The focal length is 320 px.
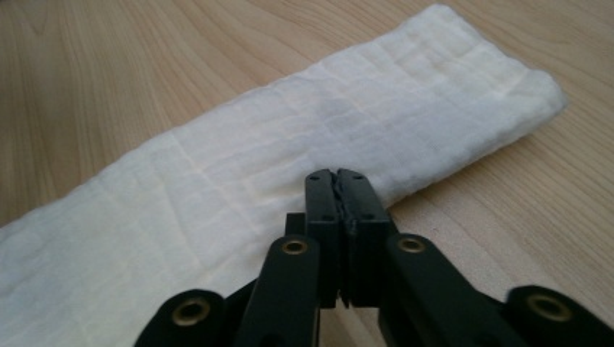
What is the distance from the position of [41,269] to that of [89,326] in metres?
0.024

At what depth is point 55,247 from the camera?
92 mm

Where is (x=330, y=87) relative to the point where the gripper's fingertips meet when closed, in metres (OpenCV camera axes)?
(0.001, -0.040, 0.009)

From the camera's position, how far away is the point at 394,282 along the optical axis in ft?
0.203

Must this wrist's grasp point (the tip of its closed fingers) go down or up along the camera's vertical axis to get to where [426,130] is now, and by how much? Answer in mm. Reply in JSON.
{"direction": "up", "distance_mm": 20}

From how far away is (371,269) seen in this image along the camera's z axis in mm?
71

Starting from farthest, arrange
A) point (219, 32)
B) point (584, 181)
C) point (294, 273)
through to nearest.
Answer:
point (219, 32)
point (584, 181)
point (294, 273)

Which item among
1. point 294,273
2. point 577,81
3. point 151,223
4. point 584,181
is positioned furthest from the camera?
point 577,81

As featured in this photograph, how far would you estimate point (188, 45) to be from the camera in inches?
6.93

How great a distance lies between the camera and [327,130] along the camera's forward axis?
0.106 metres

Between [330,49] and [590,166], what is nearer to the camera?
[590,166]

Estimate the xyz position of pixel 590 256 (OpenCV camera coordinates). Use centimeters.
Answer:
(9.4, 2.8, 10.4)

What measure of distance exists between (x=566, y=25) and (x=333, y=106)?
0.453ft

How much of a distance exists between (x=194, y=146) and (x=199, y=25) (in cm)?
11.4

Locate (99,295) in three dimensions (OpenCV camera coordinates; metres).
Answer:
(-0.056, 0.033, 0.084)

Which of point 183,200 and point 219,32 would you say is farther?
point 219,32

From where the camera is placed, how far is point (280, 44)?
0.556 feet

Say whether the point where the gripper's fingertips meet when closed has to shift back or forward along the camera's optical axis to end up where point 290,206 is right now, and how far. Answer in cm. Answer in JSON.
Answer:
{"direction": "back", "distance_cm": 2.0}

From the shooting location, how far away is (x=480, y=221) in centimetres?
11.3

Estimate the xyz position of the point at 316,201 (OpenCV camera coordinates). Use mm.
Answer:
(3, 7, 80)

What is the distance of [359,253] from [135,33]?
0.627 feet

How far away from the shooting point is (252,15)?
18.4 centimetres

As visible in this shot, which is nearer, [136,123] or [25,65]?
[136,123]

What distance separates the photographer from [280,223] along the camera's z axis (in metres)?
0.090

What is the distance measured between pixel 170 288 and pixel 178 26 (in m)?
0.161

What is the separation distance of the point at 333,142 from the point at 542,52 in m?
0.124

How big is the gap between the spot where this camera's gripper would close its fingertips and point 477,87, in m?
0.065
